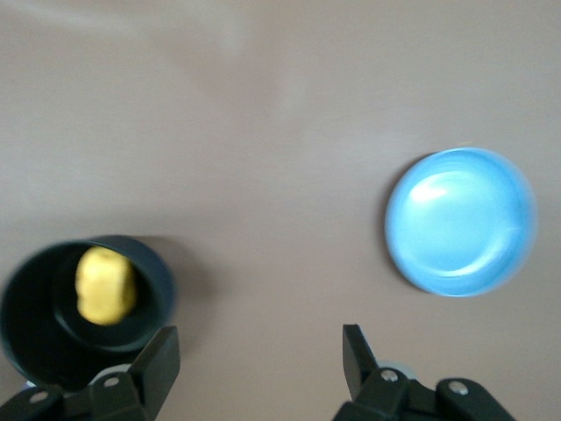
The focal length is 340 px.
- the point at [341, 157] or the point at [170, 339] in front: The point at [170, 339].
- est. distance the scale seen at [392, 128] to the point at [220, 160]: No scale in view.
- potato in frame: 1.
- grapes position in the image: Not found.
